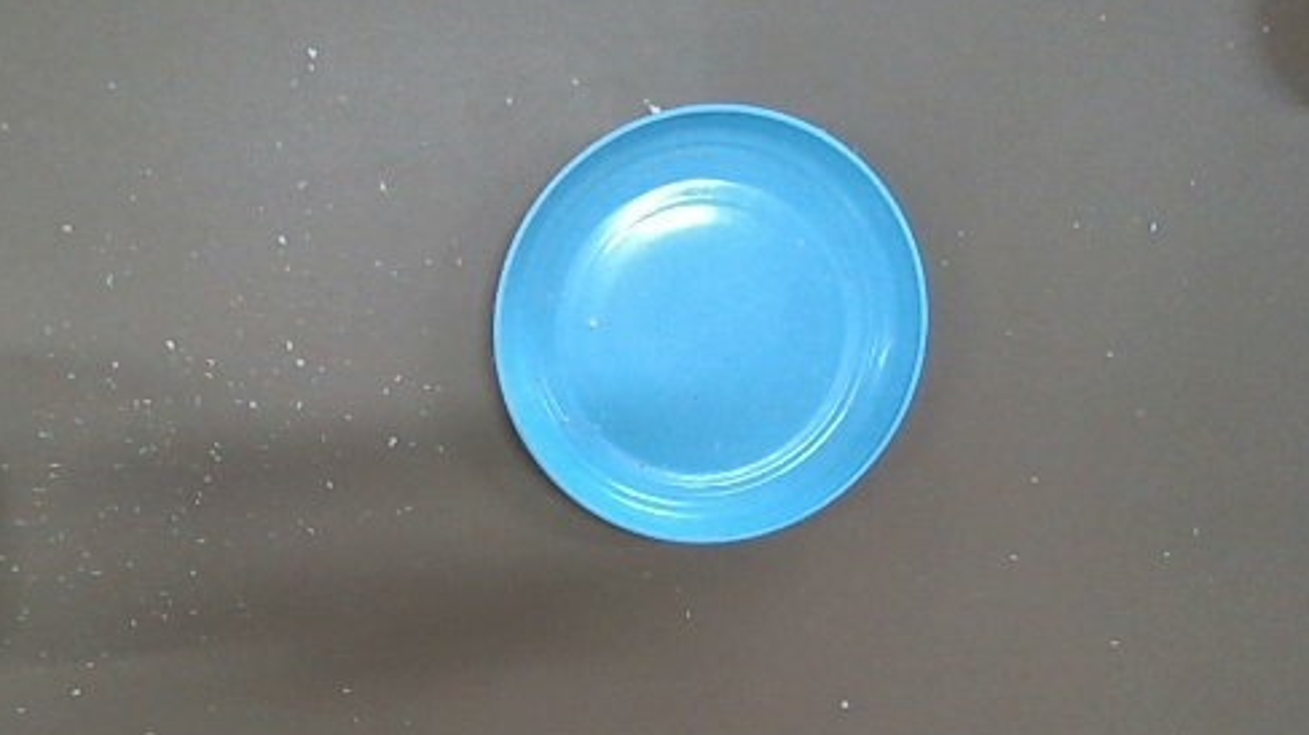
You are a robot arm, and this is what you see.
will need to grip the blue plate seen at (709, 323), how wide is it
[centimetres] 19.8 cm
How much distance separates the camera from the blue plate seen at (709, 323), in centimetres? 48.8 cm
